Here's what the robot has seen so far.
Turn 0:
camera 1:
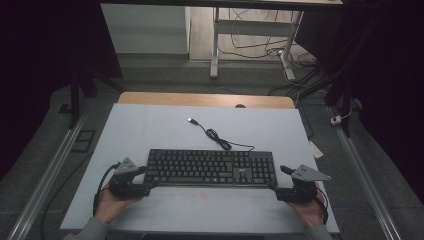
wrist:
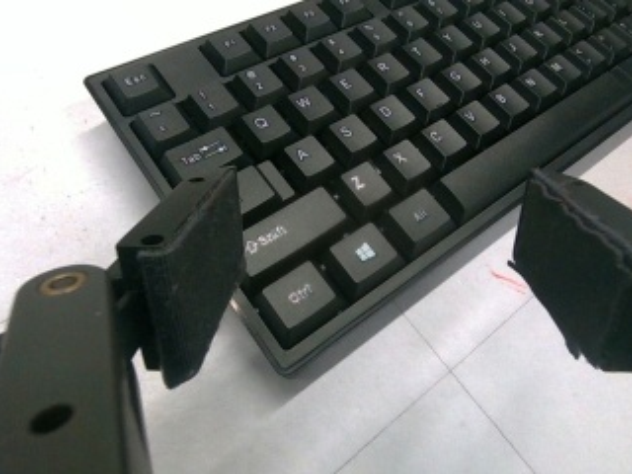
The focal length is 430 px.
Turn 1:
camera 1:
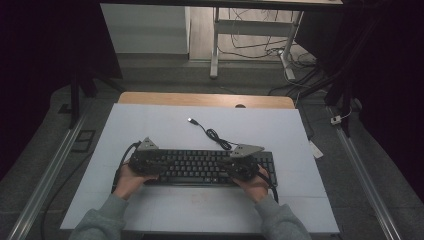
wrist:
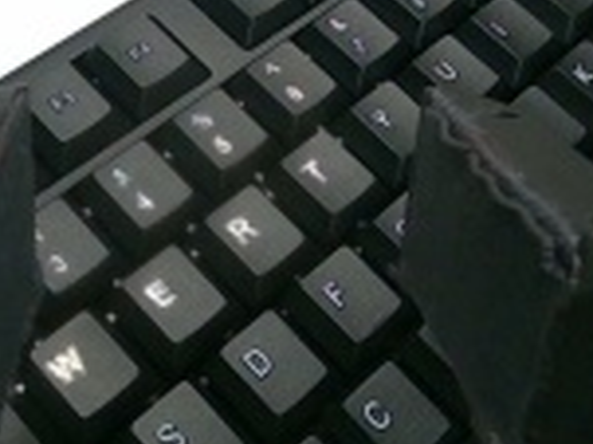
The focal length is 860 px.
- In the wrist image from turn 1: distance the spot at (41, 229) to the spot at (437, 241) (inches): 2.6
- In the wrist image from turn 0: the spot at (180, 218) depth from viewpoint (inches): 3.3
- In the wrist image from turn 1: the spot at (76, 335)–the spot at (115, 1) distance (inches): 3.6
